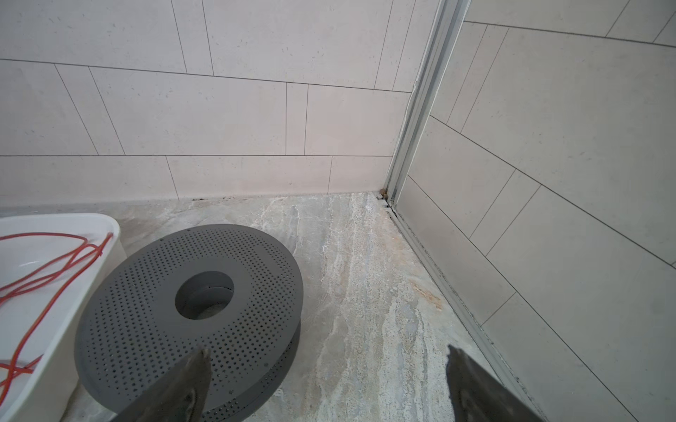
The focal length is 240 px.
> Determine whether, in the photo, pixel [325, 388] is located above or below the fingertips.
below
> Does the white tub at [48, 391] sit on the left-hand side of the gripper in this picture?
yes
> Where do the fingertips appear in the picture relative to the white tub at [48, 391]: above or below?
above
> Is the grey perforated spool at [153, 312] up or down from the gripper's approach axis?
down
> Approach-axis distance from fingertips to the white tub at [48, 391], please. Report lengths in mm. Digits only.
51
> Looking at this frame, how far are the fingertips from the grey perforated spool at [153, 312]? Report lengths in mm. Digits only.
203
